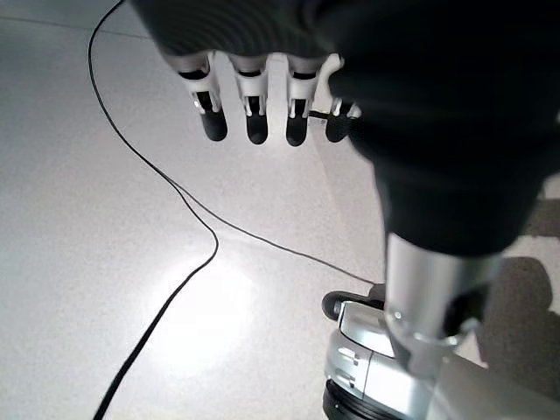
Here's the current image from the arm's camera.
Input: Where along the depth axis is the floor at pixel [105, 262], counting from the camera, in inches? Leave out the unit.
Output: 26.1
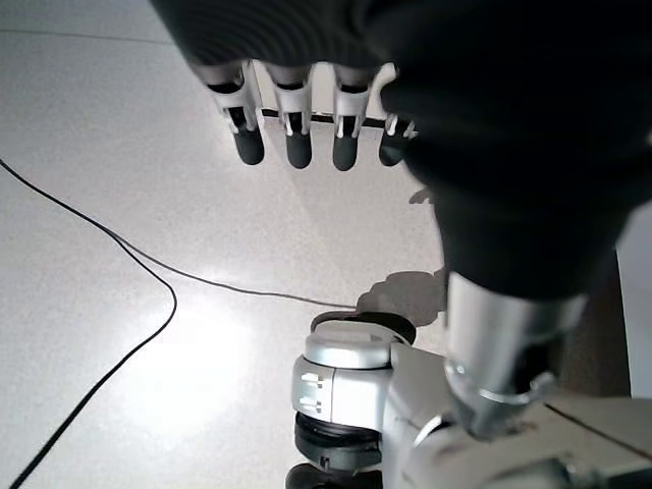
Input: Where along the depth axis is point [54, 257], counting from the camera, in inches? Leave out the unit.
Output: 24.5
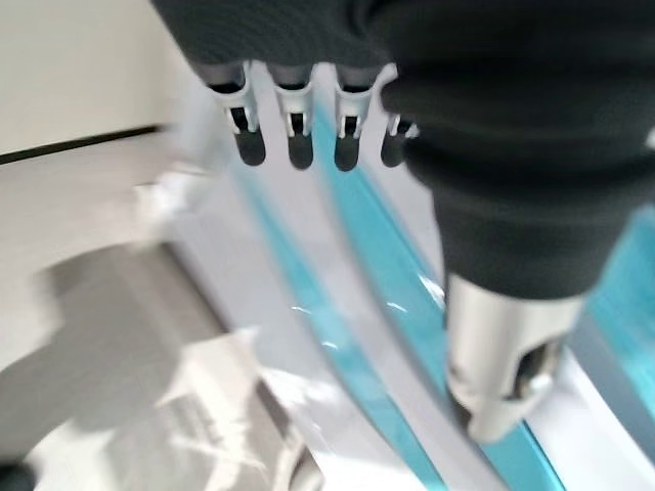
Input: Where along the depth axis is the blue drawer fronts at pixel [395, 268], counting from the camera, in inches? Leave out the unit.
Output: 8.6
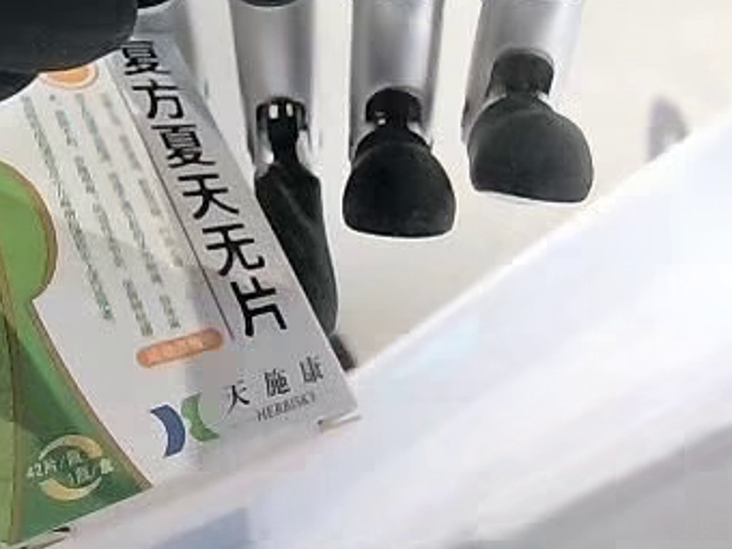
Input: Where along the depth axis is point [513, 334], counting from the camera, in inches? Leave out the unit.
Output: 13.9
